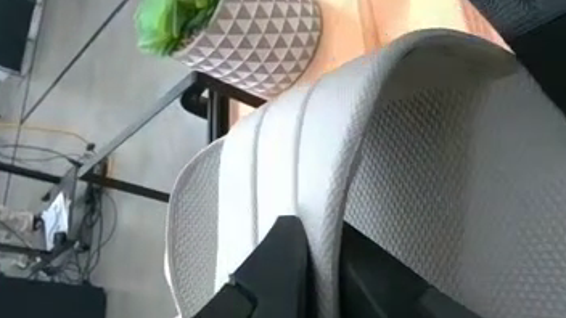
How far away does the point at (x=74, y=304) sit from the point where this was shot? Approx. 2590 mm.
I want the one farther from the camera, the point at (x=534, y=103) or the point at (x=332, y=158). The point at (x=534, y=103).
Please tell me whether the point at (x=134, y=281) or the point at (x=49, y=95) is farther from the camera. The point at (x=49, y=95).
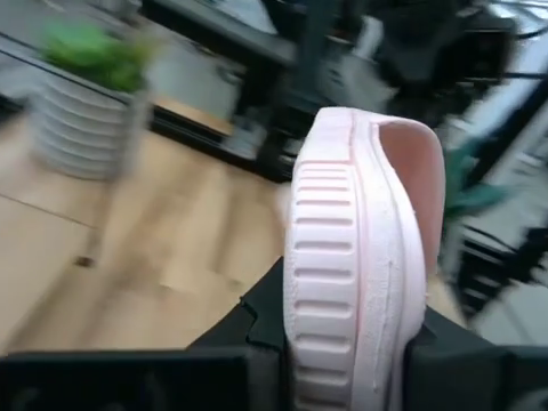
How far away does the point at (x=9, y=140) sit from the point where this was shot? Approx. 485 mm.
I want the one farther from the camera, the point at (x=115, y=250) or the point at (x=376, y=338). The point at (x=115, y=250).
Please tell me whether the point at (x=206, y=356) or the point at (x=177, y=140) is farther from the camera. The point at (x=177, y=140).
